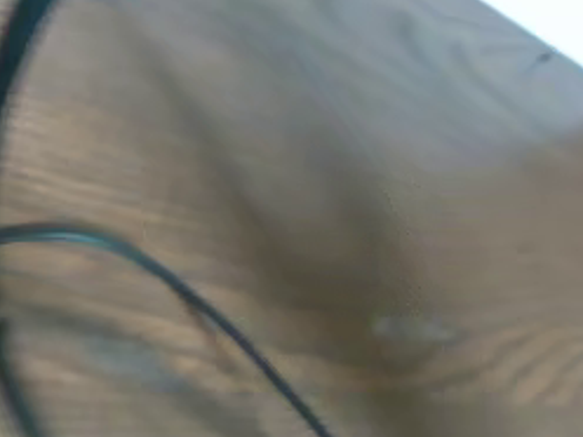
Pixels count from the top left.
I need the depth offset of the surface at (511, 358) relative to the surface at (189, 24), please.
Close to 16.5 cm.
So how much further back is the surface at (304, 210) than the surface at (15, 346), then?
Something like 16.4 cm.
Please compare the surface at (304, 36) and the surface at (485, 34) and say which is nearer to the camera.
The surface at (304, 36) is closer.
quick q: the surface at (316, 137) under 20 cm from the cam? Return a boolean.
False
